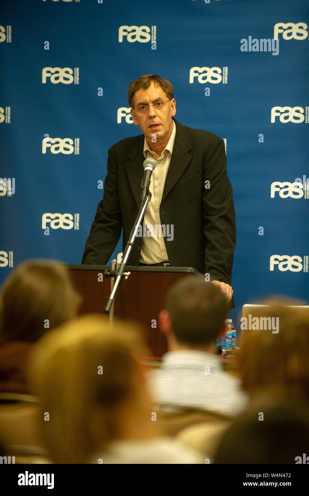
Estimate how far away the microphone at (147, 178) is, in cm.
856.4
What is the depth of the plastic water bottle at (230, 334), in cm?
888.1
